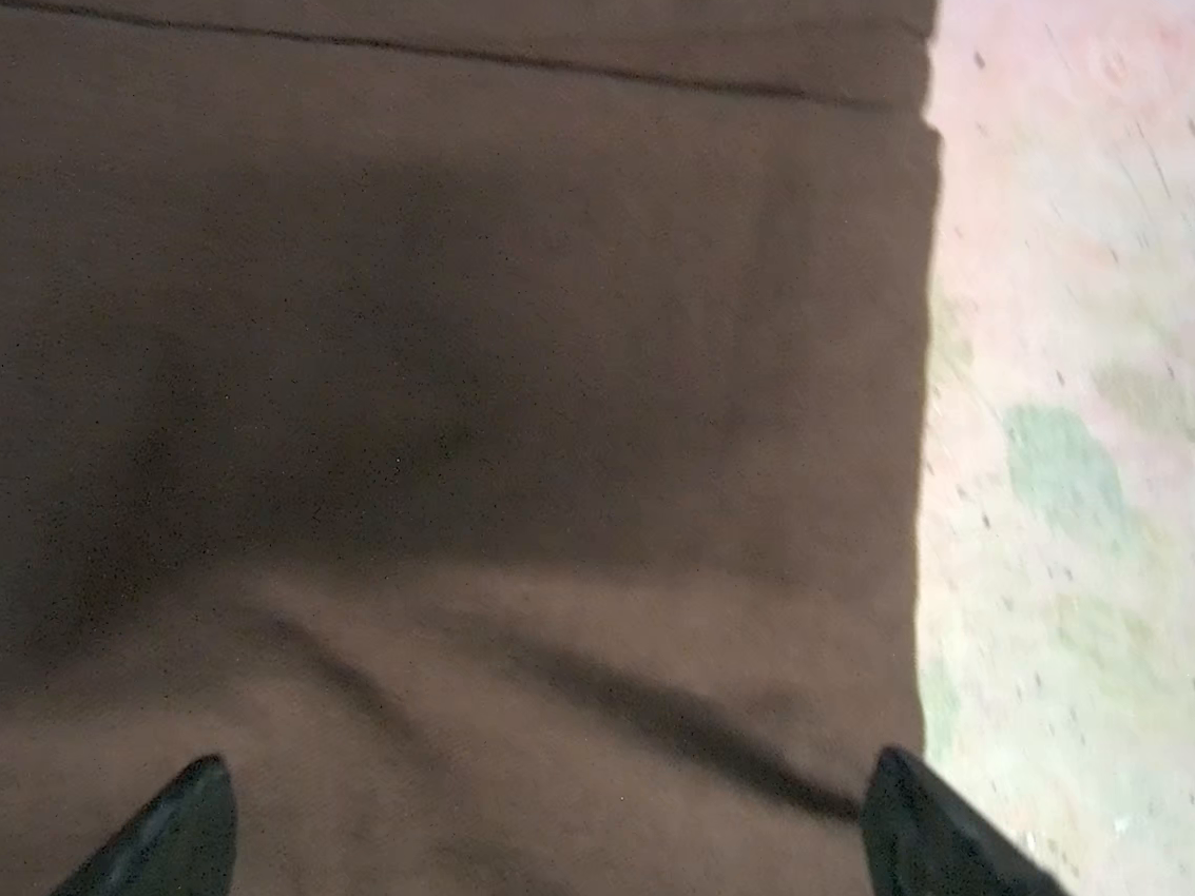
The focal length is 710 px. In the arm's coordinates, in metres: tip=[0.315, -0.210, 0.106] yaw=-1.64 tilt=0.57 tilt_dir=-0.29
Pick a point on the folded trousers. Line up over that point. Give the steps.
Folded trousers: pixel (328, 339)
Spot straight below the gripper: (500, 646)
Error right in the picture ≈ -0.039 m
Error up in the picture ≈ 0.063 m
Picture right, in the arm's axes = (cos(yaw), sin(yaw)) = (cos(-1.64), sin(-1.64)) = (-0.069, -0.998)
Picture up, in the arm's axes = (-sin(yaw), cos(yaw)) = (0.998, -0.069)
Move = error right × picture right + error up × picture up = -0.039 × (-0.069, -0.998) + 0.063 × (0.998, -0.069) = (0.066, 0.035) m
Goal = tip + move = (0.315, -0.210) + (0.066, 0.035) = (0.381, -0.175) m
Distance to move = √(0.066² + 0.035²) = 0.075 m
Lined up before moving (within 0.02 m)? 0.075 ≥ 0.02, so no
